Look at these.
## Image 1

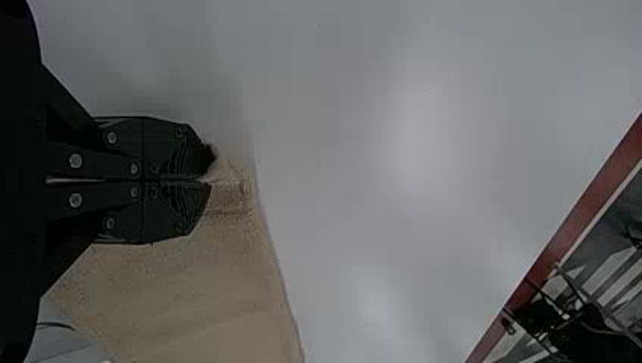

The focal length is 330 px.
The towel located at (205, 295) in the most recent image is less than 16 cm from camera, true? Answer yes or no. no
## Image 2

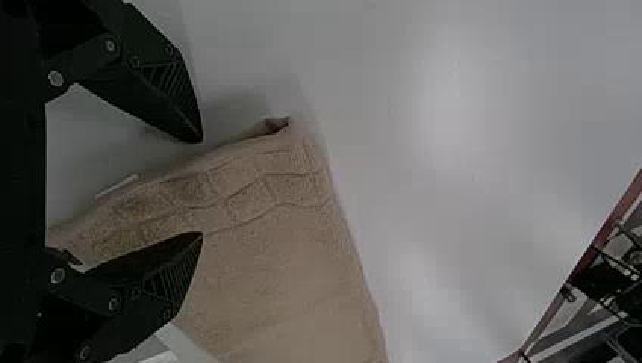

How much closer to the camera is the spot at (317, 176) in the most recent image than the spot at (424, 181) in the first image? 7.6 cm
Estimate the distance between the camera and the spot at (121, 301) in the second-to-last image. approximately 25.6 cm
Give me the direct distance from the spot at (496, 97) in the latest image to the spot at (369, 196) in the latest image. approximately 12.3 cm
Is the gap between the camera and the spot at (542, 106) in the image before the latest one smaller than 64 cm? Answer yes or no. yes
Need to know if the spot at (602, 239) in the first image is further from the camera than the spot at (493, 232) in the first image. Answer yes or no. yes
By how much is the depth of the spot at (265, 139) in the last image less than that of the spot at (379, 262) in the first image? 16.7 cm
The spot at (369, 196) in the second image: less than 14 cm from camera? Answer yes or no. no
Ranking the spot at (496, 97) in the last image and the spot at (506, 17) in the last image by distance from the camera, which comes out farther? the spot at (496, 97) in the last image
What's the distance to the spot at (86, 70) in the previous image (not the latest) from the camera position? approximately 16.0 cm
